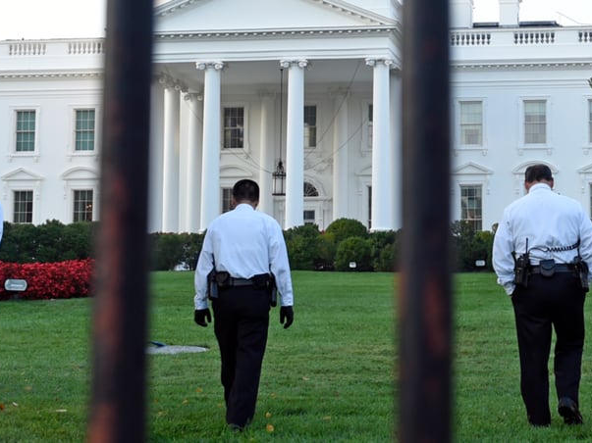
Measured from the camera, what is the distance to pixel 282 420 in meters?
7.23

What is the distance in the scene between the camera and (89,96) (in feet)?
136

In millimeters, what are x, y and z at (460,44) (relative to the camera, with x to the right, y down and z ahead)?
(6916, -7435, 40189)

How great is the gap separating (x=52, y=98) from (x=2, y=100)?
224 cm

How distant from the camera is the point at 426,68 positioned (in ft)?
2.76

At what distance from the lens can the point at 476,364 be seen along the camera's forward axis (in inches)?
440

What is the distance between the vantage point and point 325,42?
121ft

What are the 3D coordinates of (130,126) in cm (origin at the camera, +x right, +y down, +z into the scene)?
(-14, -8, 81)

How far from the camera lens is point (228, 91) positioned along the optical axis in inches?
1667

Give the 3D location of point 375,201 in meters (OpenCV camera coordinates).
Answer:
(2.97, -0.75, 35.76)

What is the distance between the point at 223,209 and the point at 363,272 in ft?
41.6

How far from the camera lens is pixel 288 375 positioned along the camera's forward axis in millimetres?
10205

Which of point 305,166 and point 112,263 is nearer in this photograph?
point 112,263

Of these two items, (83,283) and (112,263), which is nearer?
(112,263)

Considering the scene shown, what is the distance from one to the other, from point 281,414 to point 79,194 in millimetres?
35750

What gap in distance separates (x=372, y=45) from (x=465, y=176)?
23.7 feet

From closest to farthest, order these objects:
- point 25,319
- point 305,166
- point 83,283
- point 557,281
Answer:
point 557,281, point 25,319, point 83,283, point 305,166

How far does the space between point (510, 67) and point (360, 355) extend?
30.0m

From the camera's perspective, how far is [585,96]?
39.1 metres

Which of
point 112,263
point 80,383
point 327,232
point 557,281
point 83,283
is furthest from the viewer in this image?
point 327,232

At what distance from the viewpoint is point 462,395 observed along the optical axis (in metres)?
8.74

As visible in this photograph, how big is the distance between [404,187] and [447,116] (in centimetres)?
7

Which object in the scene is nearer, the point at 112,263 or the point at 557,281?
the point at 112,263
